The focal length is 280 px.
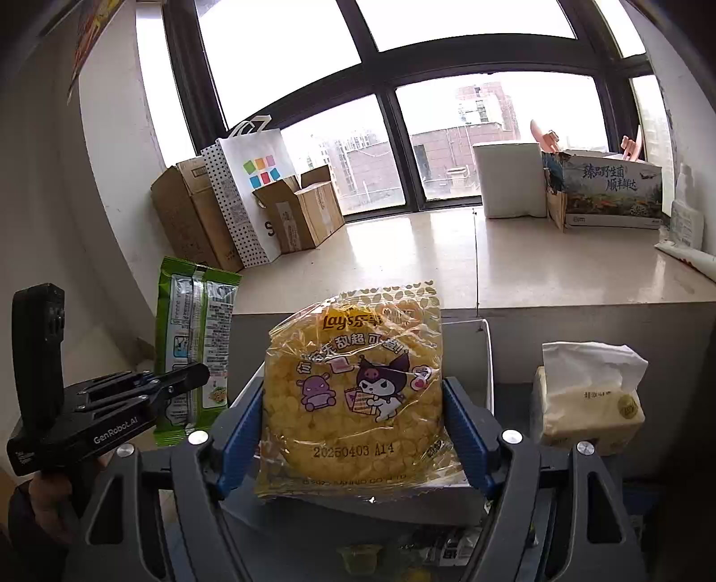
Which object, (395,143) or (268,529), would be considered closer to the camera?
(268,529)

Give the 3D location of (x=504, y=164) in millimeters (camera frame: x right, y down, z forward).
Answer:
(338, -326, 483)

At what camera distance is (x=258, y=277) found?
2.240 feet

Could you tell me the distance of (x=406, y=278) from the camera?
1.435 feet

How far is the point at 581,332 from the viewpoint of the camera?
0.858 feet

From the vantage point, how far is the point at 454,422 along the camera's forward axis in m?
0.089

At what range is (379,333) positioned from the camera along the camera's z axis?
112mm

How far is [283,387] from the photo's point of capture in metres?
0.103

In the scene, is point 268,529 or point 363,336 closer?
point 363,336

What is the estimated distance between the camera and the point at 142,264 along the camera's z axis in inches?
27.32

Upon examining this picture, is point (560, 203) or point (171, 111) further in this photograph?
point (171, 111)

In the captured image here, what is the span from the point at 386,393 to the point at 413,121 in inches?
33.27

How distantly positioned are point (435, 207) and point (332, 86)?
1.707ft

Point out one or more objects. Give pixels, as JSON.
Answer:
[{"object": "tissue pack", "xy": [586, 403]}]

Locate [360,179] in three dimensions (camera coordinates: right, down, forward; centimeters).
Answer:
(2.5, -43.7, 85.1)

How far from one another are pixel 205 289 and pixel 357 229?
63.8 centimetres

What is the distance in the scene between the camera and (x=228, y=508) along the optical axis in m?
0.287

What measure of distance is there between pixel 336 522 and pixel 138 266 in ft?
2.916
